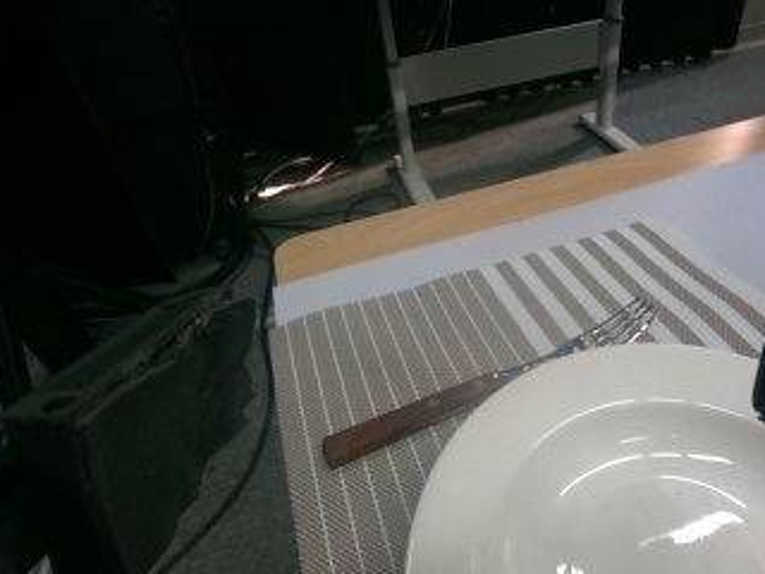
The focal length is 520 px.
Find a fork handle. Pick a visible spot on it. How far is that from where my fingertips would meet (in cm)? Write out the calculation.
Where the fingertips would meet: pixel (499, 317), depth ≈ 11.2 cm
Fork handle: pixel (405, 422), depth ≈ 26.8 cm
Forward = object depth − fingertip depth = 26.8 − 11.2 = 15.6 cm
Right of the fingertips ≈ -3.4 cm
Down from the fingertips ≈ 6.3 cm
Total distance = √(forward² + right² + down²) = √(15.6² + (-3.4)² + 6.3²) = 17.2 cm
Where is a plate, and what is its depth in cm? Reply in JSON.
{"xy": [610, 472], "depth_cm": 23.2}
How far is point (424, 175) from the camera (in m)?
1.719
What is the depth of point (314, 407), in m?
0.290
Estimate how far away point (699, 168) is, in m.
0.487
